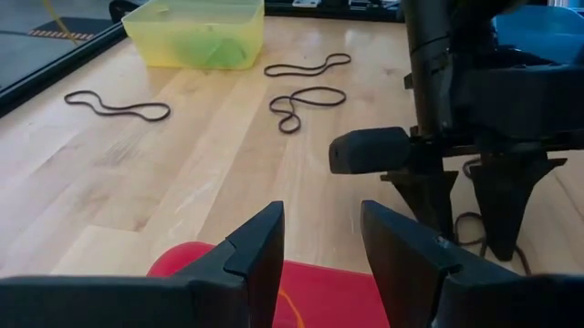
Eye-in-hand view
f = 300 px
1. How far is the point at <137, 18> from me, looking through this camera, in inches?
17 inches
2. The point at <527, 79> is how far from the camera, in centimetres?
14 centimetres
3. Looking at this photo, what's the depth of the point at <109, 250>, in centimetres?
22 centimetres
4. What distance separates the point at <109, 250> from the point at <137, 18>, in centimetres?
37 centimetres
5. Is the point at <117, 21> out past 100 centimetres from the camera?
Nope
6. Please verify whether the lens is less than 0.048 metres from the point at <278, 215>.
Nope
